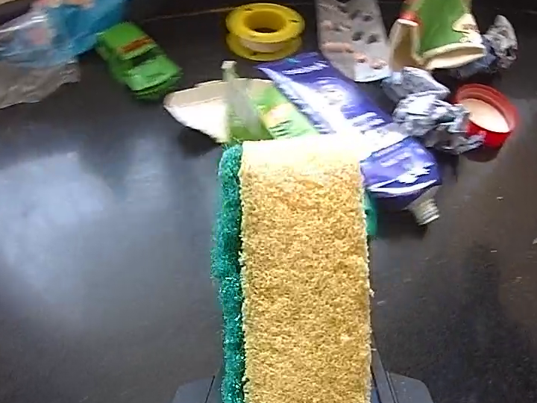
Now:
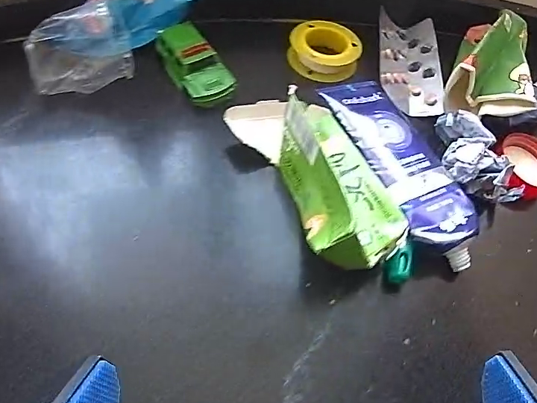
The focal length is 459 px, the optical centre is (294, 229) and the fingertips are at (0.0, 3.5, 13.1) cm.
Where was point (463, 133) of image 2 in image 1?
[413, 89]
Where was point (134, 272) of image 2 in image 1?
[93, 268]
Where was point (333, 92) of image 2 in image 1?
[274, 66]
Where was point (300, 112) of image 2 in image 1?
[241, 89]
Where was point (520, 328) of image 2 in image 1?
[500, 276]
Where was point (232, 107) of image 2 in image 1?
[174, 94]
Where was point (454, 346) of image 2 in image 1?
[432, 302]
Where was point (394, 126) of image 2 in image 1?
[340, 90]
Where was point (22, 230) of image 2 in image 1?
out of view
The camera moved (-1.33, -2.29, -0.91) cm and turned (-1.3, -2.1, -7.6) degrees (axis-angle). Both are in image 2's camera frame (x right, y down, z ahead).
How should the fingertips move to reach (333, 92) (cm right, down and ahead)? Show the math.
In image 1: (274, 66)
Lens distortion: too large to triangulate
Depth ~ 30.2 cm
Right of the camera ~ 2.6 cm
Down from the camera ~ -9.3 cm
Offset = (right, down, depth) - fingertips = (2.6, -9.3, 30.2) - (0.0, 3.5, 13.1) = (2.6, -12.8, 17.1) cm
Between the fingers? no
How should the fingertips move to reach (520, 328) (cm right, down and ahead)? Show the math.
In image 1: (500, 276)
Lens distortion: too large to triangulate
Depth ~ 26.4 cm
Right of the camera ~ 14.5 cm
Down from the camera ~ 6.4 cm
Offset = (right, down, depth) - fingertips = (14.5, 6.4, 26.4) - (0.0, 3.5, 13.1) = (14.5, 2.9, 13.3) cm
Between the fingers? no
